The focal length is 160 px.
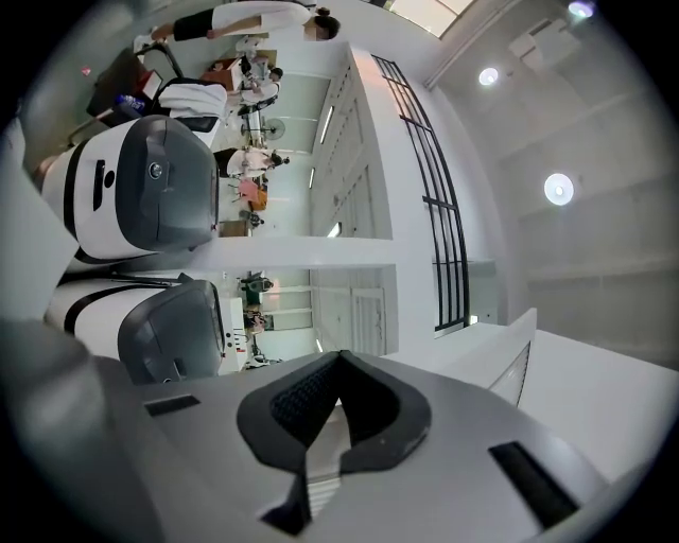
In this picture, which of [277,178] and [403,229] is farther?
[277,178]

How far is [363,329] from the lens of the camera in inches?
95.65

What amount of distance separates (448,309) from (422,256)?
908 mm

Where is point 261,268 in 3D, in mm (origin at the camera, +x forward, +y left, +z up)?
(1067, 562, 28)

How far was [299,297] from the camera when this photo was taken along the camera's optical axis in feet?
20.238

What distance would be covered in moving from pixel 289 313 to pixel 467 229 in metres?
6.143

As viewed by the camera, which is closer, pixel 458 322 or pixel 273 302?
pixel 458 322

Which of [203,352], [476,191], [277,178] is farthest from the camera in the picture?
[277,178]

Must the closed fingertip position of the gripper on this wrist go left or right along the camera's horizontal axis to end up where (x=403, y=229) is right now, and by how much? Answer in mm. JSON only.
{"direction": "right", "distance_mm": 573}

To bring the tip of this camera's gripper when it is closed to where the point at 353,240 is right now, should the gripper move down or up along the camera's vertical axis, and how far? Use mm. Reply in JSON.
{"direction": "up", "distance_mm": 304}

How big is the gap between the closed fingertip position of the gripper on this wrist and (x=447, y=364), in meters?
1.257

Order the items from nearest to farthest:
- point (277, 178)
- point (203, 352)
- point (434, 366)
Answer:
point (203, 352), point (434, 366), point (277, 178)

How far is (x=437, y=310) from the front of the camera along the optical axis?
1704mm

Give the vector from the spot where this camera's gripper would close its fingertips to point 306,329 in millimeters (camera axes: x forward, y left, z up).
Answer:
(5938, 1365, -2178)

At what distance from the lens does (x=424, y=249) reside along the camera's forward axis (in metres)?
1.408

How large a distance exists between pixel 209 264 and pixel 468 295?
2.782 metres

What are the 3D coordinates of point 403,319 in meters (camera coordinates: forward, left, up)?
(1.301, -0.541, -0.406)

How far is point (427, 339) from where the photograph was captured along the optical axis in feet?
4.454

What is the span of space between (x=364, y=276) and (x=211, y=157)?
2.179 meters

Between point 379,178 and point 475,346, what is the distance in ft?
6.031

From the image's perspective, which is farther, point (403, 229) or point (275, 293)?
point (275, 293)

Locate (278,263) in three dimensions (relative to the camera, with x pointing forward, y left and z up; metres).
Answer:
(1.041, 0.422, 0.062)

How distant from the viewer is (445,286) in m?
1.766

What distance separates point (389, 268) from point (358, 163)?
1.860 m

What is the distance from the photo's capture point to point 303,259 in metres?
1.093

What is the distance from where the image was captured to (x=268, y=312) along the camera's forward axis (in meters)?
5.858

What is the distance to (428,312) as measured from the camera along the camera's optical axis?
1372 mm
